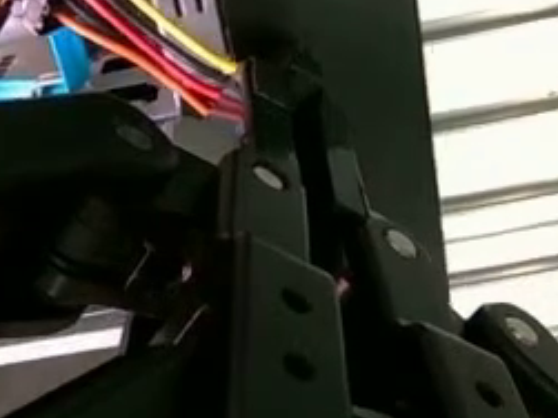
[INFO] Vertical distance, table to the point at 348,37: 17 cm
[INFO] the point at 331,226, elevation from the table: 22 cm
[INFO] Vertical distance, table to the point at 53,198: 24 cm
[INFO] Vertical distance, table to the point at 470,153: 0 cm
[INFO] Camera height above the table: 33 cm
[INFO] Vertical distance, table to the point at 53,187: 24 cm
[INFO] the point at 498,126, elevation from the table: 0 cm
